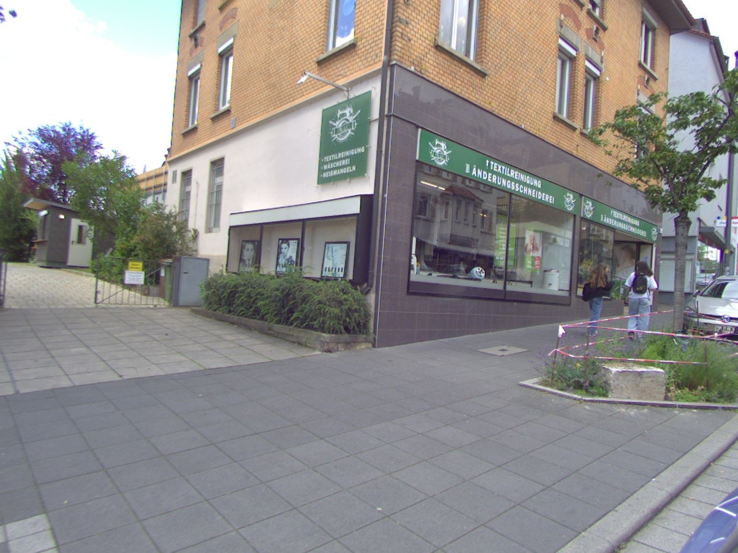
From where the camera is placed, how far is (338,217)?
28.9ft

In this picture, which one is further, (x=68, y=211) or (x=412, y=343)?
(x=68, y=211)

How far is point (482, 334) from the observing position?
962cm

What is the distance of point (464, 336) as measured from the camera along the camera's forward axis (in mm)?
9378

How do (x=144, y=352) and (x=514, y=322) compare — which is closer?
(x=144, y=352)

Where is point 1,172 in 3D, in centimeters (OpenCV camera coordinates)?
(-2854, -778, 3568)

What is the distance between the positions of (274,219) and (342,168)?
2.03 meters

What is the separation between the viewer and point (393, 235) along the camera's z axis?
27.0 feet

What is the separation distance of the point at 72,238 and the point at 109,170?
17.9 feet

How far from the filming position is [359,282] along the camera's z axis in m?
8.39

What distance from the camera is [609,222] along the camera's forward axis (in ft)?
46.0

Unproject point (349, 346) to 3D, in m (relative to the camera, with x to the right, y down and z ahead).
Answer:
(-0.32, 1.10, 7.72)

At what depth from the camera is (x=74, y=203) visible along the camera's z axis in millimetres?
17265

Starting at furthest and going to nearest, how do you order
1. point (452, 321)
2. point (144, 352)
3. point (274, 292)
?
point (452, 321)
point (274, 292)
point (144, 352)

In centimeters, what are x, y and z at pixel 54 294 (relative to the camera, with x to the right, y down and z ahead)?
(-777, 43, 1142)

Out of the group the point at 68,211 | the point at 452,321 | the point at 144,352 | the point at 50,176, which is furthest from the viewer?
the point at 50,176

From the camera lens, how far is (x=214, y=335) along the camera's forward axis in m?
8.21

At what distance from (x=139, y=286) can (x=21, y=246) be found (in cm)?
3350

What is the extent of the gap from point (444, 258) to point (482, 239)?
109 inches

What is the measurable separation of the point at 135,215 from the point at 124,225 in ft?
1.67

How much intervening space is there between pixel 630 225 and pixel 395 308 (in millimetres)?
10352

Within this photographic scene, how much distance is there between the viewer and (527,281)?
13475 millimetres

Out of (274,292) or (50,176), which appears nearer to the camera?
(274,292)
